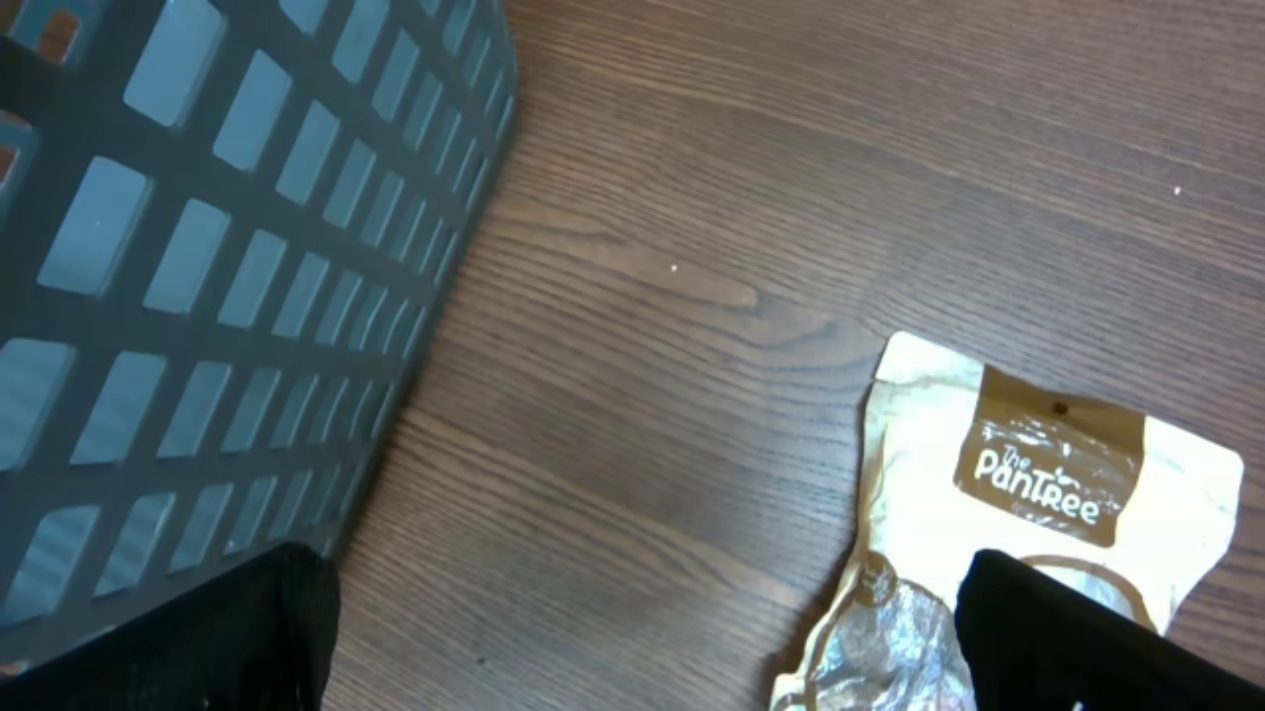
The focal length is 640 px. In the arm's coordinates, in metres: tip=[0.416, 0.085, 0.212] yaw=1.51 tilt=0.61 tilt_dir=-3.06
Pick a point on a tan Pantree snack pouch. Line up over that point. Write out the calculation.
Tan Pantree snack pouch: at (1020, 471)
Spot straight below the gripper: (674, 493)
Gap right in the picture ~ 0.149 m
Gap up in the picture ~ 0.013 m
Picture right, in the arm's axes = (cos(yaw), sin(yaw)) = (cos(1.51), sin(1.51)) = (0.061, 0.998)
Picture up, in the arm's axes = (-sin(yaw), cos(yaw)) = (-0.998, 0.061)
Move = gap right * picture right + gap up * picture up = 0.149 * (0.061, 0.998) + 0.013 * (-0.998, 0.061) = (-0.004, 0.149) m
New position = tip + move = (0.416, 0.085) + (-0.004, 0.149) = (0.412, 0.234) m
Length of the move = sqrt((-0.004)**2 + 0.149**2) = 0.149 m
Lined up already (within 0.02 m)? 0.149 >= 0.02, so no
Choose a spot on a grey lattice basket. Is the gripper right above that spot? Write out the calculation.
Grey lattice basket: at (252, 141)
Spot straight below the gripper: (674, 493)
Gap right in the picture ~ -0.094 m
Gap up in the picture ~ 0.090 m
Picture right, in the arm's axes = (cos(yaw), sin(yaw)) = (cos(1.51), sin(1.51)) = (0.061, 0.998)
Picture up, in the arm's axes = (-sin(yaw), cos(yaw)) = (-0.998, 0.061)
Move = gap right * picture right + gap up * picture up = -0.094 * (0.061, 0.998) + 0.090 * (-0.998, 0.061) = (-0.096, -0.088) m
New position = tip + move = (0.416, 0.085) + (-0.096, -0.088) = (0.320, -0.003) m
Length of the move = sqrt((-0.096)**2 + (-0.088)**2) = 0.130 m
Lined up (within 0.02 m)? 0.130 >= 0.02, so no
